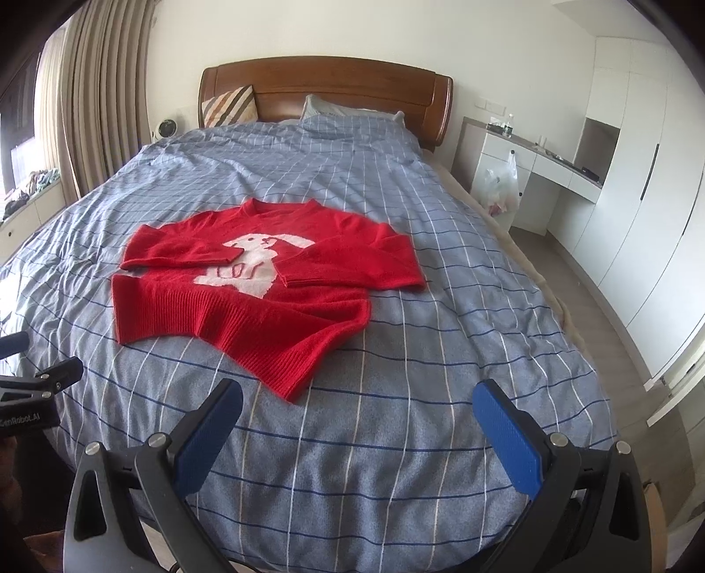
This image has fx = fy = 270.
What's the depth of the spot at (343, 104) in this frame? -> Approximately 1.446 meters.
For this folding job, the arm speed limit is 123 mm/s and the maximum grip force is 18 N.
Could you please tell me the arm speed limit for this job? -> 123 mm/s
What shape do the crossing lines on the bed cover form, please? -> Squares or rectangles
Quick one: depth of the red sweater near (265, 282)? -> Approximately 0.342 meters.
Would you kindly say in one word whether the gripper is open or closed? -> Open
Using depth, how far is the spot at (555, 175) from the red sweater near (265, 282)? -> Approximately 2.045 meters.
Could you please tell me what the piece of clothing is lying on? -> The sweater is lying on the bed.
